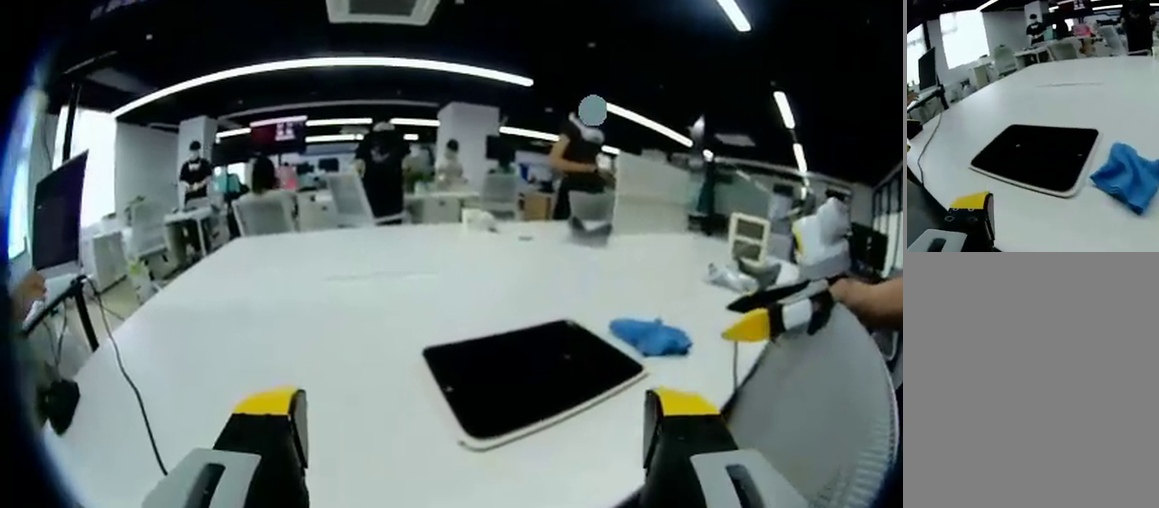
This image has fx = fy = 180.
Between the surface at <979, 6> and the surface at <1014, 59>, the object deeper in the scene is the surface at <979, 6>.
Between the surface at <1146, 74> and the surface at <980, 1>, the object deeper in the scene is the surface at <980, 1>.
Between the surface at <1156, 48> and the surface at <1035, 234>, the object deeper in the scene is the surface at <1156, 48>.
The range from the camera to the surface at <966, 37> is 4.9 m.
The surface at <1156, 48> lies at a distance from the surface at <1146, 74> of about 0.3 m.
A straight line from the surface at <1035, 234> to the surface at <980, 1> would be 6.1 m long.
